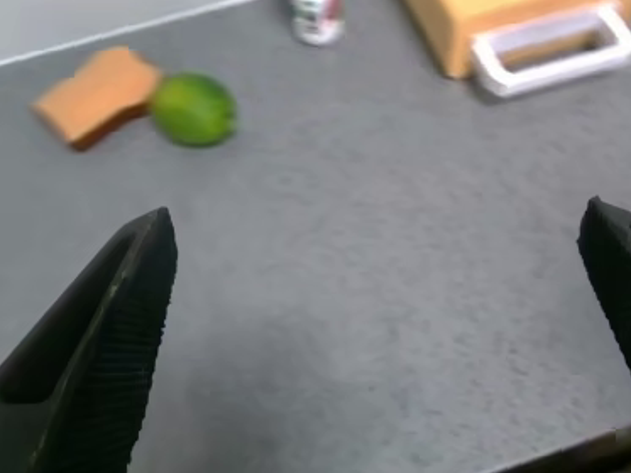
Query: What distance is point (17, 313) from the camera at?
Result: 18.6 inches
Query: In this image, is point (293, 355) over 10 inches away from the camera? Reply YES or NO.
Result: YES
Query: How far does the camera sit from point (9, 277)?
Result: 19.3 inches
Query: Tell me the distance between the camera and point (237, 443).
Result: 15.9 inches
Query: Quick one: depth of point (450, 195)?
Result: 19.2 inches
Query: I'd like the distance from the camera to point (498, 252).
Result: 18.0 inches
Query: distance camera point (29, 222)
Result: 20.4 inches
Query: Give me the direct distance from point (17, 313) to point (498, 252).
Result: 16.3 inches
